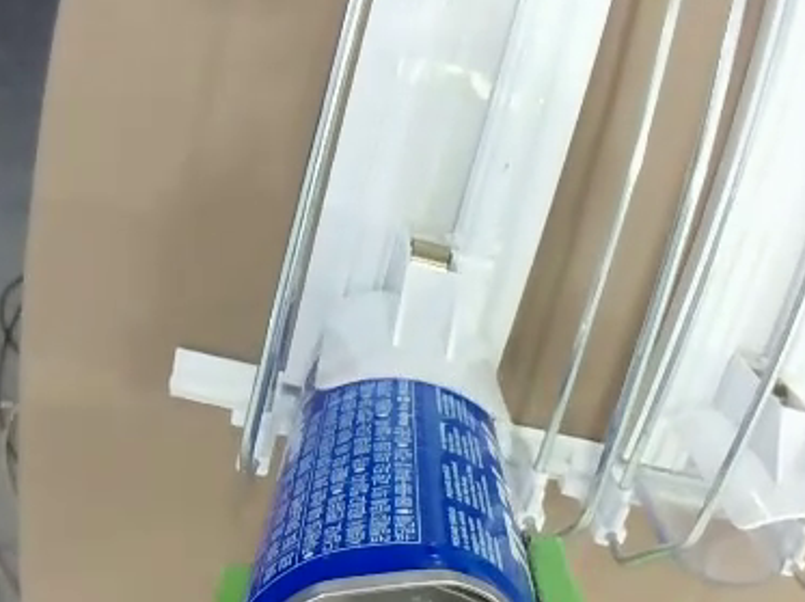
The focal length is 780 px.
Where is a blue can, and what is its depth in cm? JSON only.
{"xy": [398, 562], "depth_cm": 11.2}
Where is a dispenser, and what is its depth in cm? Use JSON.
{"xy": [704, 206], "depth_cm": 22.4}
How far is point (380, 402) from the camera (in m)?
0.16
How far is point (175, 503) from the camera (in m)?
0.27
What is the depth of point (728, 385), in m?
0.24
